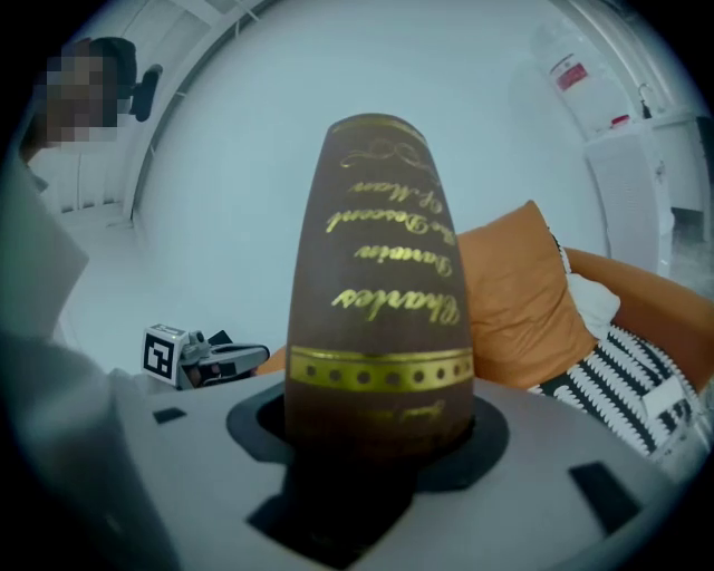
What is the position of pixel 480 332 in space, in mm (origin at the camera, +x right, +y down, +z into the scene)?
(341, 139, 410)

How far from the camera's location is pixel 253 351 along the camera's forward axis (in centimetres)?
21.2

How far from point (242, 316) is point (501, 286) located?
116.4cm

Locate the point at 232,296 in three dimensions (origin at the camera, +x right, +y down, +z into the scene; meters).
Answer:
(-0.715, 0.068, 0.816)

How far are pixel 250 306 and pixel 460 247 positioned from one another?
3.211ft

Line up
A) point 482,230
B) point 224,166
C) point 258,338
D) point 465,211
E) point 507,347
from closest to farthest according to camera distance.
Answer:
point 507,347 → point 482,230 → point 465,211 → point 224,166 → point 258,338

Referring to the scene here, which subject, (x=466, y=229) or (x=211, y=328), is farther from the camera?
(x=211, y=328)

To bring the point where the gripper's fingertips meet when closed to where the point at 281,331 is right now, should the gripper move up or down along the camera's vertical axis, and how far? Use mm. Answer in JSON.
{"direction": "down", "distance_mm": 197}

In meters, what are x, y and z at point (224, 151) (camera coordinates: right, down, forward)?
(-0.668, -0.658, 0.567)

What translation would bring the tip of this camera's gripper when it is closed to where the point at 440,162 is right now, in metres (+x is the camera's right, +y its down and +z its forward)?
(0.275, -0.461, 0.355)

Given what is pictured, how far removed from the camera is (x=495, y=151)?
0.399m

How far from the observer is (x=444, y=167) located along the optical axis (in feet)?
1.523

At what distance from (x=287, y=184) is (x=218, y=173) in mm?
462

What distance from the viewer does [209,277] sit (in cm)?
81.7

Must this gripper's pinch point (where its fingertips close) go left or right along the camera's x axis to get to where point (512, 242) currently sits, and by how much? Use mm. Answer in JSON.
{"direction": "right", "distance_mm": 433}

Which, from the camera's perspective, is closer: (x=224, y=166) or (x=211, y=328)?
(x=224, y=166)

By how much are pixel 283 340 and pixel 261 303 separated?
22.9cm

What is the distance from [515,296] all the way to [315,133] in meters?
0.842

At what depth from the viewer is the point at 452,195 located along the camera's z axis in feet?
1.602

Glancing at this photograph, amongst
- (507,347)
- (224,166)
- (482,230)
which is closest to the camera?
(507,347)

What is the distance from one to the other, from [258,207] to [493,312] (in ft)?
3.045

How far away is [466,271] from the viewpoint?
1.399ft

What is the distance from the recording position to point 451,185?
47.9cm

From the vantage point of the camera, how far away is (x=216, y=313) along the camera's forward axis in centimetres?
90.2

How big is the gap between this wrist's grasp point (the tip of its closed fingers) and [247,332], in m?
1.059

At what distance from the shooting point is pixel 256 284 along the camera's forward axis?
2.481ft
